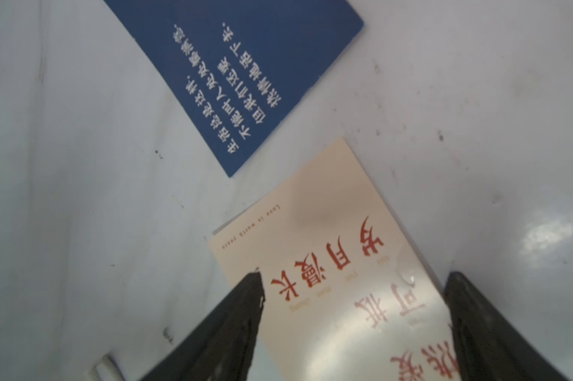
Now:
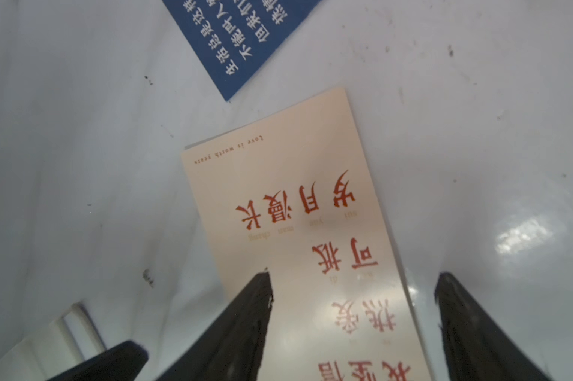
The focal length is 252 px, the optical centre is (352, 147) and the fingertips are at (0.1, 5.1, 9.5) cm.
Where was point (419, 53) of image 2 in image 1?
[409, 136]
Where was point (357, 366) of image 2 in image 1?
out of view
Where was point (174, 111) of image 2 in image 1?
[183, 184]
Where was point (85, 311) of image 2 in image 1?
[114, 362]
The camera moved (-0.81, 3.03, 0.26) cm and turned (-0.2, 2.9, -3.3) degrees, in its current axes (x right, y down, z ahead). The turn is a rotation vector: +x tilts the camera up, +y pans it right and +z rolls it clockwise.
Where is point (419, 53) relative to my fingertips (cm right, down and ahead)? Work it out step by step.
Match in image 1: (409, 136)
Lens distortion: small
With the camera's turn undone = (409, 136) rotated by (0.2, -2.9, 3.3) degrees = (396, 138)
Parallax in y = 138 - 53 = 85 px
Pixels from centre = 138 - 147 = -9 px
Depth = (focal length * move down - pixels from centre * move ahead) / parallax = (252 * 3.03 - (-9) * 0.26) / 85 = (763.56 - (-2.34)) / 85 = 765.9 / 85 = 9.0 cm
Right of the camera: about 2.4 cm
Down from the camera: about -3.2 cm
Offset = (right, down, depth) - fingertips = (2.4, -3.2, 9.0) - (0.1, 5.1, 9.5) = (2.3, -8.3, -0.5) cm
Between the fingers? no
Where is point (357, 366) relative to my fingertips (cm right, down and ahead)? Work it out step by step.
Match in image 1: out of view, so can't triangulate
Depth by eye: about 11.6 cm
Right of the camera: about 0.3 cm
Down from the camera: about 9.4 cm
Offset = (right, down, depth) - fingertips = (0.3, 9.4, 11.6) - (0.1, 5.1, 9.5) = (0.2, 4.3, 2.1) cm
Between the fingers? no
